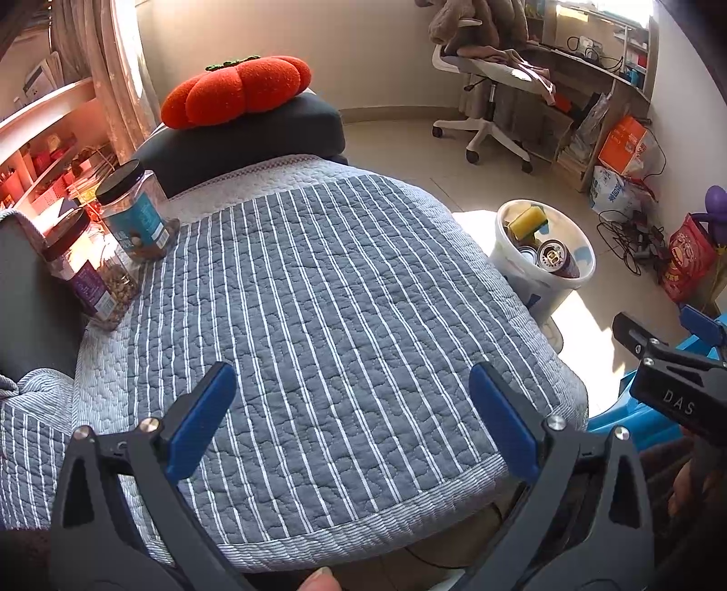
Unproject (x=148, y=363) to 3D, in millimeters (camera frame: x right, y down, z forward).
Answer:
(-263, 98, 283)

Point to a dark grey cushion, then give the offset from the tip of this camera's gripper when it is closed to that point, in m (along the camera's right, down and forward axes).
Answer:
[245,136], offset (-0.232, -0.367, 0.386)

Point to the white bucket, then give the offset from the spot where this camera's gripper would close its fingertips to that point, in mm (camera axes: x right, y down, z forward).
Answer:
(513,254), offset (228, -82, 216)

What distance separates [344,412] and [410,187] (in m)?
0.413

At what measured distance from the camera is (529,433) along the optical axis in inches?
2.52

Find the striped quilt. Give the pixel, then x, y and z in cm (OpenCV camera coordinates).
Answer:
(317, 296), at (-4.2, 1.0, 34.5)

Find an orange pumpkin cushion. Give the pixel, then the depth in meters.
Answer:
(236,91), 0.411 meters

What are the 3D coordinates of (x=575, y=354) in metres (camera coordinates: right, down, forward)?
(0.655, 0.193, 0.609)

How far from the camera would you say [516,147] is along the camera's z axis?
113.3cm

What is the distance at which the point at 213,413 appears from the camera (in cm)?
8.9

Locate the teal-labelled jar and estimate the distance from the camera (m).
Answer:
(136,213), 0.316 m

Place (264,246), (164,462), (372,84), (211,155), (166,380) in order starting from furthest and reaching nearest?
(372,84)
(211,155)
(264,246)
(166,380)
(164,462)

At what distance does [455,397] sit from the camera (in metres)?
0.259

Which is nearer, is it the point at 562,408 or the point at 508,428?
the point at 508,428

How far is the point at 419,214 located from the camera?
43.7cm

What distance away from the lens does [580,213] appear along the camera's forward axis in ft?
3.357

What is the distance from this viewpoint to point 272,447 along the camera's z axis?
0.234 m

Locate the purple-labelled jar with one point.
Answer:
(89, 272)

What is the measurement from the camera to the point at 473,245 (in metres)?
0.391

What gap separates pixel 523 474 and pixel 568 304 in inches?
36.45

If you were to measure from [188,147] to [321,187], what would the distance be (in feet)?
1.119

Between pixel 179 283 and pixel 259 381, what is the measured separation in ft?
0.689

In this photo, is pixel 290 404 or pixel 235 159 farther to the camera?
pixel 235 159
